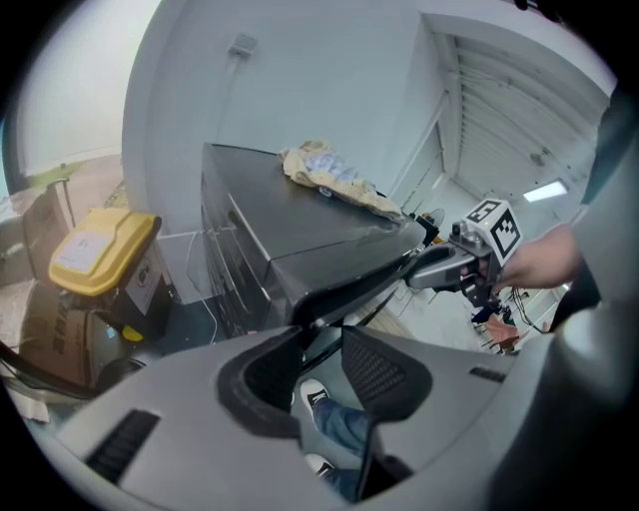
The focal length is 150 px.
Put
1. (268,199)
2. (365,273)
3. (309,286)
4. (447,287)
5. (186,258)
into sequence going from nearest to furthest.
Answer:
(309,286), (365,273), (268,199), (447,287), (186,258)

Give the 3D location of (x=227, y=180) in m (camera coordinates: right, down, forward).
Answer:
(-0.106, -0.084, 0.144)

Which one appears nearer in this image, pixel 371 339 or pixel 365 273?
pixel 371 339

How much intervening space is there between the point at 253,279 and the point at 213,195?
0.143m

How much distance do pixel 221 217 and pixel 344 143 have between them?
3.426ft

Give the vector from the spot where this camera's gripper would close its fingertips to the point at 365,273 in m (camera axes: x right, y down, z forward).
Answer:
(0.030, -0.037, 0.011)

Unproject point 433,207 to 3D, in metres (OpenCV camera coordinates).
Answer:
(3.829, -1.596, 4.231)

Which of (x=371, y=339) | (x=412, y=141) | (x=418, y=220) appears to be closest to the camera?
(x=371, y=339)

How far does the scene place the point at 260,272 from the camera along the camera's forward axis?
0.108 metres

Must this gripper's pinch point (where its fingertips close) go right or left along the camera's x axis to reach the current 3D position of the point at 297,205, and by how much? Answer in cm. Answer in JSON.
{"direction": "left", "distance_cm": 3.2}

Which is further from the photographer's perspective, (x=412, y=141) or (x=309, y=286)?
(x=412, y=141)

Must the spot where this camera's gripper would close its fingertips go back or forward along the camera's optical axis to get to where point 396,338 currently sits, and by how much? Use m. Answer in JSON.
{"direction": "back", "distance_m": 0.038}

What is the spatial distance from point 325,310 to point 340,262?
3.8 cm

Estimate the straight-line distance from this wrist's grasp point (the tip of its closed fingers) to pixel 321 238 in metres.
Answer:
0.070

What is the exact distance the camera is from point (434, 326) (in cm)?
198.6

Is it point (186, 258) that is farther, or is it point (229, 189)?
point (186, 258)

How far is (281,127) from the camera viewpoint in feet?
1.887

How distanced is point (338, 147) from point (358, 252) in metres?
1.020

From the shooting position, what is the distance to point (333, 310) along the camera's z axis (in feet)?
0.338

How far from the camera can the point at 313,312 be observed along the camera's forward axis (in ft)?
0.319

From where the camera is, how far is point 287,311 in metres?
0.096

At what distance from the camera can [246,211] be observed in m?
0.122

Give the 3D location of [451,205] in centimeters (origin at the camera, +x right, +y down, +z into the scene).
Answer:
(431.2, -161.8, 385.8)

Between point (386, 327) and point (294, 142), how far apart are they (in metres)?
1.992

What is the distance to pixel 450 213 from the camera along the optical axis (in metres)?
3.916

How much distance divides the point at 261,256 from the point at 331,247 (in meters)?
0.057

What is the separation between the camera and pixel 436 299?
251.9cm
